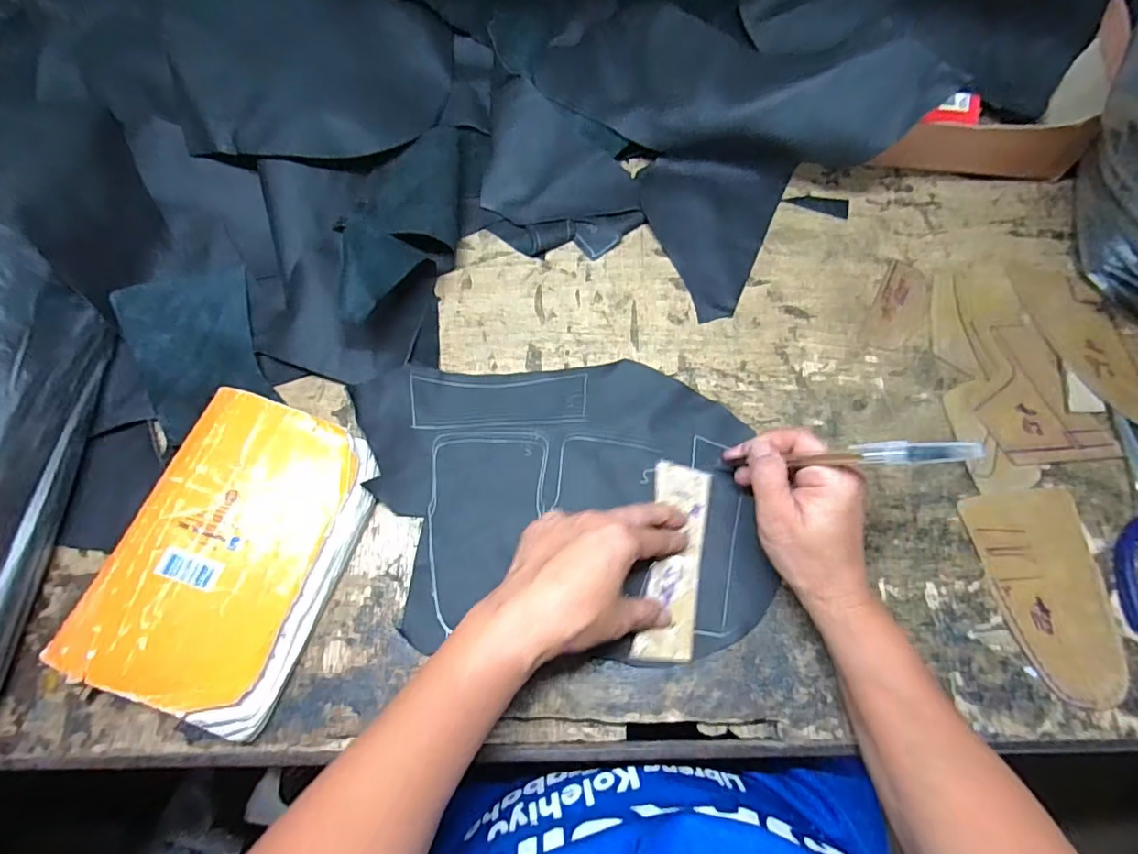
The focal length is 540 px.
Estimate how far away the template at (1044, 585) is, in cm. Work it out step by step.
Opposite edges: (1009, 490), (1097, 710)
Actual size across the view ≈ 15.5 cm
Size in pixels = √((1097 − 1009)² + (710 − 490)²) = 237 px
Distance from the camera = focal length × actual size ÷ size in pixels = 540 × 15.5 ÷ 237 = 35.3 cm
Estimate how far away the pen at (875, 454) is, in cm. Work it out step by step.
Opposite edges: (786, 461), (985, 454)
Actual size across the view ≈ 11.6 cm
Size in pixels = √((985 − 786)² + (461 − 454)²) = 199 px
Distance from the camera = focal length × actual size ÷ size in pixels = 540 × 11.6 ÷ 199 = 31.5 cm
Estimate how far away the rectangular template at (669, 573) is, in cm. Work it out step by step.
Opposite edges: (686, 466), (659, 663)
Actual size across the view ≈ 13.5 cm
Size in pixels = √((686 − 659)² + (663 − 466)²) = 199 px
Distance from the camera = focal length × actual size ÷ size in pixels = 540 × 13.5 ÷ 199 = 36.6 cm
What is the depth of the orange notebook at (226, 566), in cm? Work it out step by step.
Opposite edges: (293, 407), (143, 705)
Actual size across the view ≈ 22.6 cm
Size in pixels = √((293 − 143)² + (705 − 407)²) = 334 px
Distance from the camera = focal length × actual size ÷ size in pixels = 540 × 22.6 ÷ 334 = 36.5 cm
